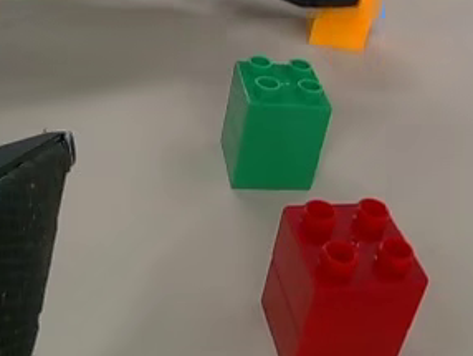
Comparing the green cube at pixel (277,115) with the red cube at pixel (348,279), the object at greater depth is the green cube.
